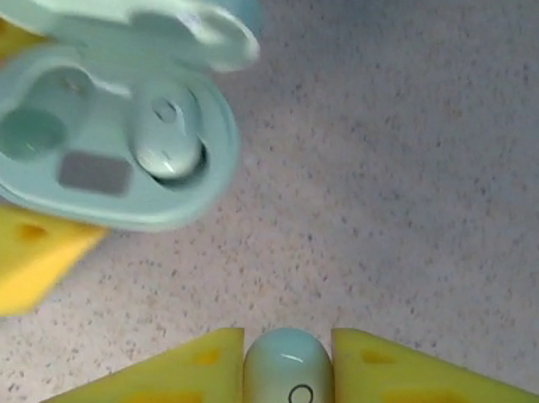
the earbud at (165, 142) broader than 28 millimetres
no
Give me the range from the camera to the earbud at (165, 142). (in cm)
The earbud at (165, 142) sits about 12.0 centimetres away.
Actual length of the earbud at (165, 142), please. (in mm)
It measures roughly 23 millimetres.
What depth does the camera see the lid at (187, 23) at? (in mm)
Depth: 127 millimetres.
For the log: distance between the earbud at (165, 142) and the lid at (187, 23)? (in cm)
The distance is about 2.9 centimetres.
